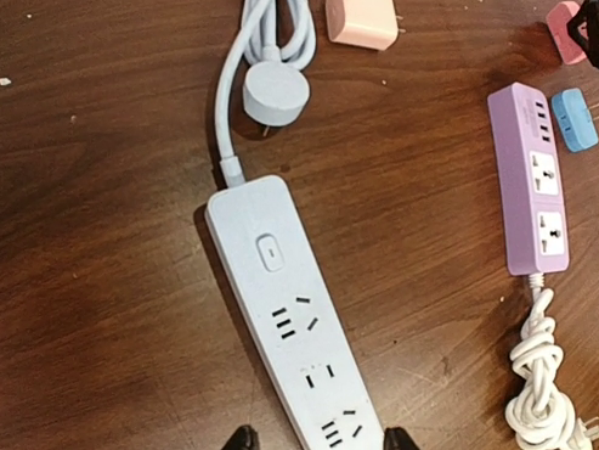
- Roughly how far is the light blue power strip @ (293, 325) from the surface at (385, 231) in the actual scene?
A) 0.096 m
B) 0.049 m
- A
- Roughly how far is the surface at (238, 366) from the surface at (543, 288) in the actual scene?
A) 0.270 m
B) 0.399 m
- A
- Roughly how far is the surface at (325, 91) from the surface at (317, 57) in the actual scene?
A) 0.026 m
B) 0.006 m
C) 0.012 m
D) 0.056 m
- A
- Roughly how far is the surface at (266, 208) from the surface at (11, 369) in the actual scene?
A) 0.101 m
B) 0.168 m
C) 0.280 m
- B
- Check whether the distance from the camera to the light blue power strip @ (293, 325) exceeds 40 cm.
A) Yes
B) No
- B
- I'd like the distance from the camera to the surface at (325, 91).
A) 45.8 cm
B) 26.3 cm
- B
